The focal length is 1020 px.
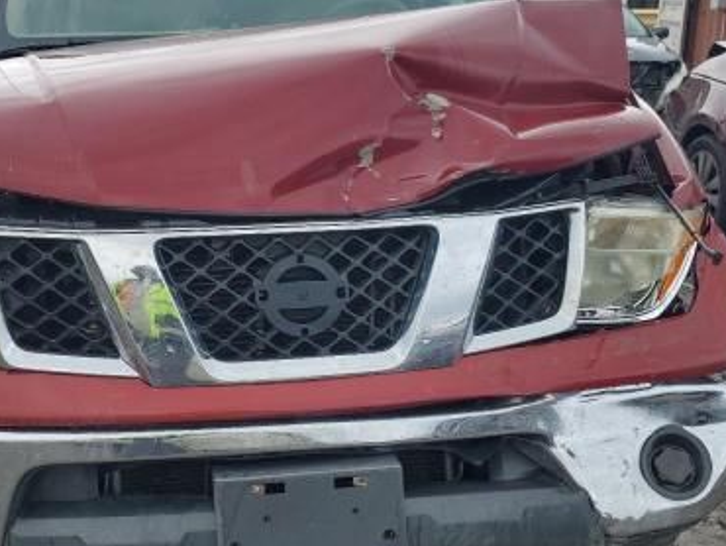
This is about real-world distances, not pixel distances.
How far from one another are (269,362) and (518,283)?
489 millimetres

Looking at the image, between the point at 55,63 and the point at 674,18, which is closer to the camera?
the point at 55,63

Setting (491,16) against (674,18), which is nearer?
(491,16)

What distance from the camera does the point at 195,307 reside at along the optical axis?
175 centimetres

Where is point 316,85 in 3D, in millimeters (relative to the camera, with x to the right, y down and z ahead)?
(-85, -344, 1868)

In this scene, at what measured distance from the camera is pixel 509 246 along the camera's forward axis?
1892 millimetres

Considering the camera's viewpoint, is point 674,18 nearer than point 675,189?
No

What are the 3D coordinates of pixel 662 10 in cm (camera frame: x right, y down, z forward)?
(405, -357, 1427)

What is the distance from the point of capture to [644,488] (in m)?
1.88

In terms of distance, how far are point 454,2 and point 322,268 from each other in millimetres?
1620

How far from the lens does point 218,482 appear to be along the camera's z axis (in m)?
1.72

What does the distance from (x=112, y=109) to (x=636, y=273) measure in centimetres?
103

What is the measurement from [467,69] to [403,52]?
0.44 feet

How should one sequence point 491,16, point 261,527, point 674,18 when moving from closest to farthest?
1. point 261,527
2. point 491,16
3. point 674,18

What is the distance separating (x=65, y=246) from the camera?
1.73 meters

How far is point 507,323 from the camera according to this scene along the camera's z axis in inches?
74.4

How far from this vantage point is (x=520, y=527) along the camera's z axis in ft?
6.02

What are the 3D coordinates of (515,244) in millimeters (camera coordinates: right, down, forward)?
(278, -52, 1902)

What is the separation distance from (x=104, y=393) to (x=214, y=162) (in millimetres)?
441

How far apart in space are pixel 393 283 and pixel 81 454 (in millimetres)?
617

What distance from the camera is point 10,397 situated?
1682 mm

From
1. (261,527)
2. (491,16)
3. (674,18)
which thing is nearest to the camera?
(261,527)

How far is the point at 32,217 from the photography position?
175 cm
